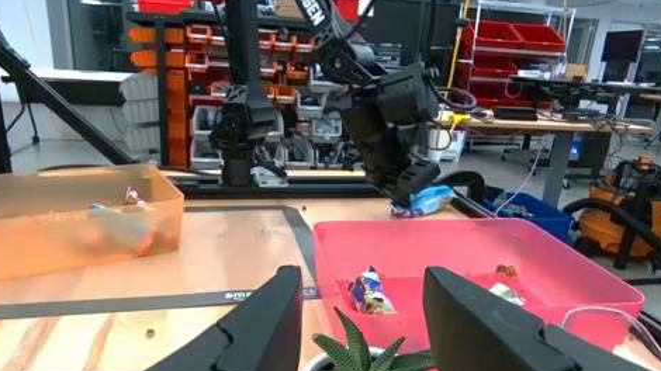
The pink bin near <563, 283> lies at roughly 47.9 cm from the camera.
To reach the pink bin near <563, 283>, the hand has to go right.
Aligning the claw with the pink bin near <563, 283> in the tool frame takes 24.7 cm right and 18.9 cm down.
